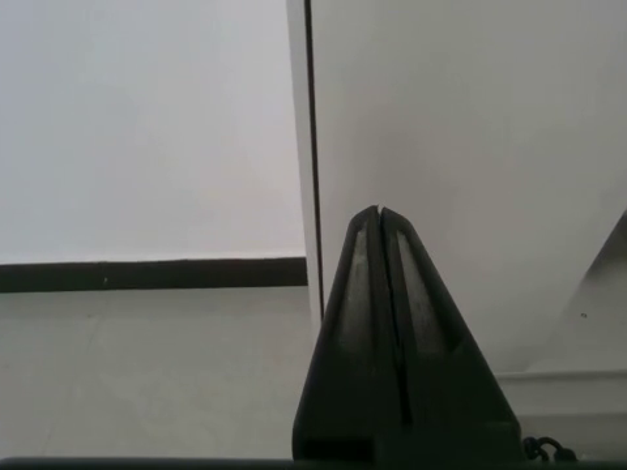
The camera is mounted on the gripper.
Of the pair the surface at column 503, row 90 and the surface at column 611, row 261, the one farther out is the surface at column 611, row 261.
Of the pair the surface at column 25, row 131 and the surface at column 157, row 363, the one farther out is the surface at column 157, row 363.
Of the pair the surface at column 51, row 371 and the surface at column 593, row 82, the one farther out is the surface at column 51, row 371.
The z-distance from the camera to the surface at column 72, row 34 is 53.4 cm.
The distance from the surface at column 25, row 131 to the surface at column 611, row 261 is 88.9 cm.
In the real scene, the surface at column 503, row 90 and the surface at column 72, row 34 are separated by 51.3 cm, point to point.
